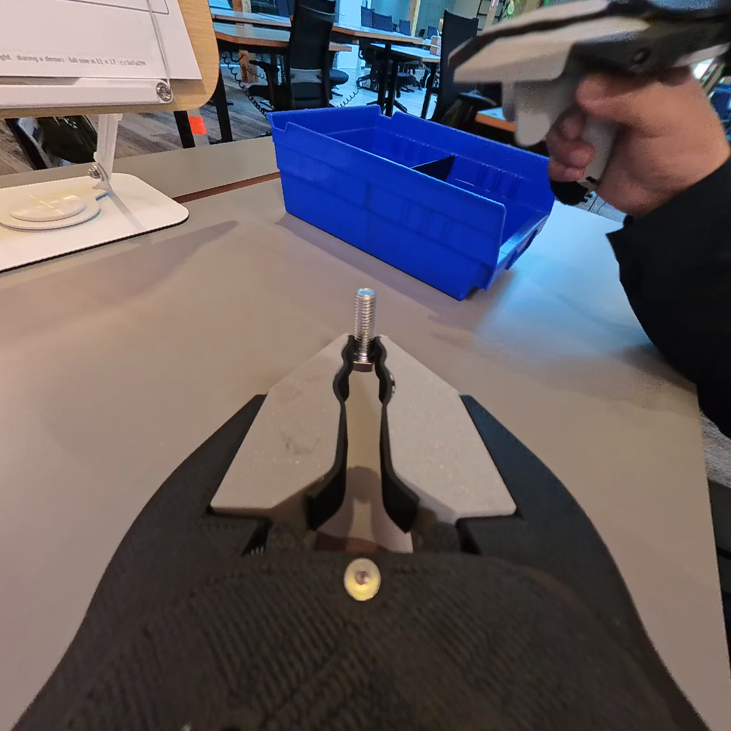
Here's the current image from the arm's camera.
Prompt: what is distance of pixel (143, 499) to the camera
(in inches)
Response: ~6.4 in

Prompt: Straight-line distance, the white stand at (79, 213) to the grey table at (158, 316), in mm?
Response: ~192 mm

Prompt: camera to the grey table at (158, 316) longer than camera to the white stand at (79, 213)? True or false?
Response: false

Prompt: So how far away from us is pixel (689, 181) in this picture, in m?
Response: ~0.217 m

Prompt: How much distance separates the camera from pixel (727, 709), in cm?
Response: ~13.9 cm

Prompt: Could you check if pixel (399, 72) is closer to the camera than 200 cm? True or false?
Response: false

